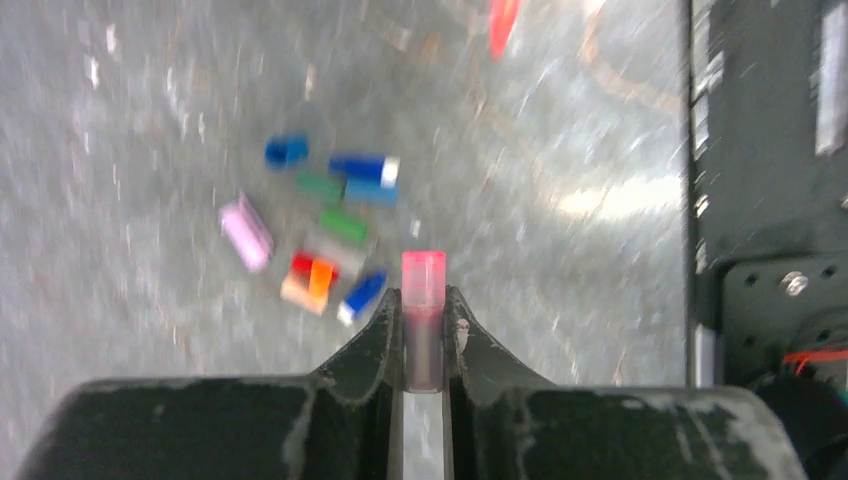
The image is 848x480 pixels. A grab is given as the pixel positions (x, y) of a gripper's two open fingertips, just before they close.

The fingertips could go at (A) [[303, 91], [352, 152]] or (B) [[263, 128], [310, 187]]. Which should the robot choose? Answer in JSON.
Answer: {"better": "B", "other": "misses"}

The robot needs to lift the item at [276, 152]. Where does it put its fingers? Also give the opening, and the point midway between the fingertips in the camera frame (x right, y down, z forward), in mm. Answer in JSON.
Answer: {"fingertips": [[286, 121], [300, 181]], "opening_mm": 36, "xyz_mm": [-84, -54, 262]}

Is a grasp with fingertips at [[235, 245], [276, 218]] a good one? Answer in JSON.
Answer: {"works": true}

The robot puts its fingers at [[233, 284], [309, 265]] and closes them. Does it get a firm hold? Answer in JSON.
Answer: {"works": false, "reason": "slips"}

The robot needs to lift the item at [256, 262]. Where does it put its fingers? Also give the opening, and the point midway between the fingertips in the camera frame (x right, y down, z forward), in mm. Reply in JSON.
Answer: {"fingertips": [[219, 186], [291, 276]], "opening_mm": 73, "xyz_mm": [-114, -6, 281]}

